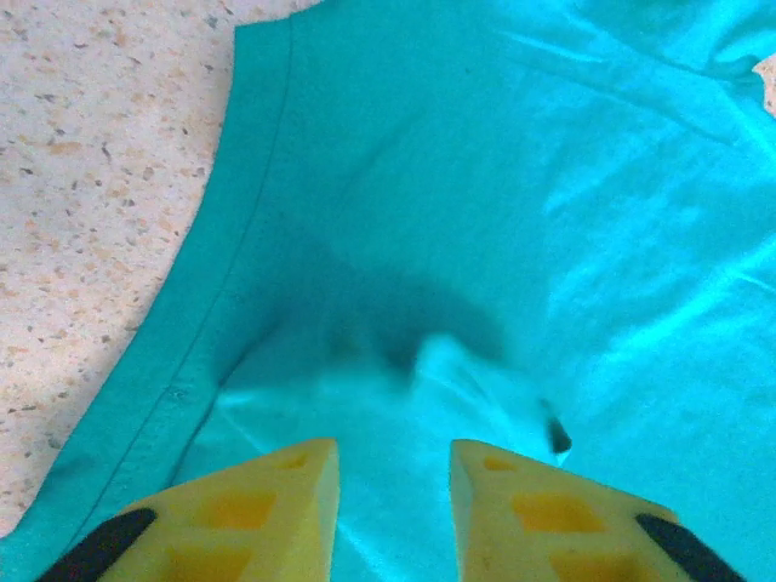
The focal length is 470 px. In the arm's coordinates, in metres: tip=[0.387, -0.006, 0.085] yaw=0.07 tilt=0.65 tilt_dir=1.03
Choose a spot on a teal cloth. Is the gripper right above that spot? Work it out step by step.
Teal cloth: pixel (537, 182)
Where the gripper would land: (312, 401)
Offset right in the picture ≈ 0.093 m
Offset up in the picture ≈ 0.084 m
Picture right, in the arm's axes = (cos(yaw), sin(yaw)) = (cos(0.07), sin(0.07)) = (0.998, 0.070)
Picture up, in the arm's axes = (-sin(yaw), cos(yaw)) = (-0.070, 0.998)
Move = offset right × picture right + offset up × picture up = 0.093 × (0.998, 0.070) + 0.084 × (-0.070, 0.998) = (0.087, 0.090) m
New position = tip + move = (0.387, -0.006) + (0.087, 0.090) = (0.474, 0.084) m
Distance to move = √(0.087² + 0.090²) = 0.125 m
Lined up (within 0.02 m)? 0.125 ≥ 0.02, so no
